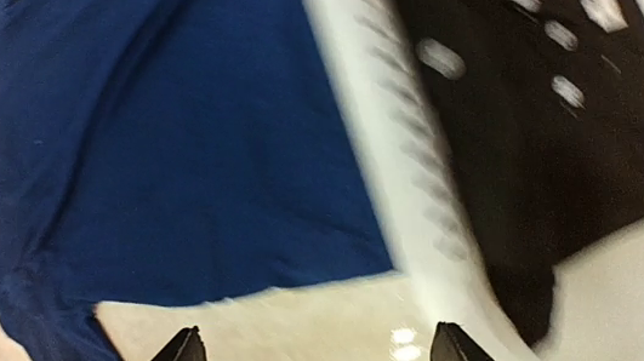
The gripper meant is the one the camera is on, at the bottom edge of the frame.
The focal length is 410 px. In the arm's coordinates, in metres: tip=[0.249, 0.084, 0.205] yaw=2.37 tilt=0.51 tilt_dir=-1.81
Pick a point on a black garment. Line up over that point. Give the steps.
Black garment: pixel (530, 90)
Spot straight below the gripper: (394, 212)
Offset right in the image: about 0.096 m
Offset up in the image: about 0.081 m
Image right, in the arm's axes = (cos(yaw), sin(yaw)) = (cos(2.37), sin(2.37)) = (-0.717, 0.697)
Image up, in the arm's axes = (-sin(yaw), cos(yaw)) = (-0.697, -0.717)
Move = offset right * image right + offset up * image up = 0.096 * (-0.717, 0.697) + 0.081 * (-0.697, -0.717) = (-0.125, 0.009) m
New position = tip + move = (0.249, 0.084) + (-0.125, 0.009) = (0.124, 0.093) m
Length of the move = sqrt((-0.125)^2 + 0.009^2) = 0.125 m
Lined up before the move (within 0.02 m)? 0.125 >= 0.02, so no
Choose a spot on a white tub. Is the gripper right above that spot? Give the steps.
White tub: pixel (348, 90)
Spot straight below the gripper: (394, 212)
Offset right in the image: about -0.003 m
Offset up in the image: about 0.069 m
Image right, in the arm's axes = (cos(yaw), sin(yaw)) = (cos(2.37), sin(2.37)) = (-0.717, 0.697)
Image up, in the arm's axes = (-sin(yaw), cos(yaw)) = (-0.697, -0.717)
Move = offset right * image right + offset up * image up = -0.003 * (-0.717, 0.697) + 0.069 * (-0.697, -0.717) = (-0.046, -0.052) m
New position = tip + move = (0.249, 0.084) + (-0.046, -0.052) = (0.203, 0.032) m
Length of the move = sqrt((-0.046)^2 + (-0.052)^2) = 0.069 m
Lined up (within 0.02 m)? 0.069 >= 0.02, so no
